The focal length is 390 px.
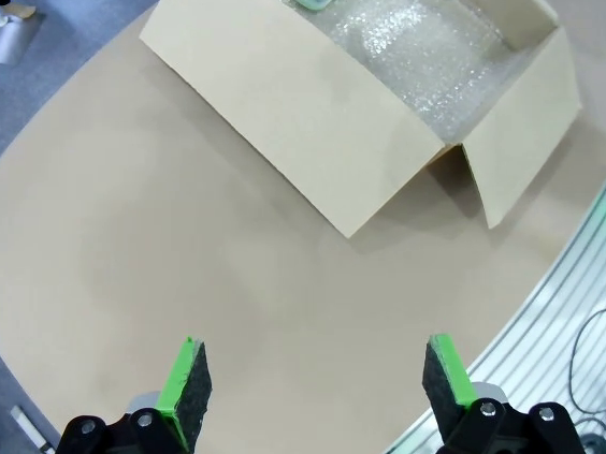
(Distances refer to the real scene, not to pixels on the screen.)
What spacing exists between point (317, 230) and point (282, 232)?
37 mm

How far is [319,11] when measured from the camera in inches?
16.88

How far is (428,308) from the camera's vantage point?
0.40m

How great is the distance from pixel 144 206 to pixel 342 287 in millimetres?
231

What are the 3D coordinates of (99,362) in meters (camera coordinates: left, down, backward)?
(0.231, 0.152, -0.382)

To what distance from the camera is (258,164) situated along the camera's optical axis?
41.3 centimetres

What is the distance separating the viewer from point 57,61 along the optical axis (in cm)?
145.6

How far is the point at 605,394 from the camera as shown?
535 millimetres

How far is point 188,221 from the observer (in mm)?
404

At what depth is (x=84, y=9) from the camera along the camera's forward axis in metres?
1.49

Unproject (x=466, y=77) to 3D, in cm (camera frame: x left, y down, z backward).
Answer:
(-19.9, -18.3, -42.3)

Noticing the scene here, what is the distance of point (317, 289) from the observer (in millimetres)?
400

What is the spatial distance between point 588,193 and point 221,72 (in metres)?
0.48

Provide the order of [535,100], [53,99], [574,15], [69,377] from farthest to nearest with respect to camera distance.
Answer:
[574,15]
[53,99]
[69,377]
[535,100]

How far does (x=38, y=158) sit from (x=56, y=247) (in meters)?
0.12

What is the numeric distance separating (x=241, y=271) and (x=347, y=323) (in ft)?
0.41

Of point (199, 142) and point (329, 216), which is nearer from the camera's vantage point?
point (329, 216)

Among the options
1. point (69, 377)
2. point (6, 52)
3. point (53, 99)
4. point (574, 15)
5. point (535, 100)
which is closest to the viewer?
point (535, 100)

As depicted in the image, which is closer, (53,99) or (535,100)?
(535,100)

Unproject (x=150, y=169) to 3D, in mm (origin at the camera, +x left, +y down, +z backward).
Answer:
(169, -65, -408)

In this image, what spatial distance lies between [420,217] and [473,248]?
0.07m

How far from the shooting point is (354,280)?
403mm

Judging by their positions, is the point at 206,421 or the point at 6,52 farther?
the point at 6,52
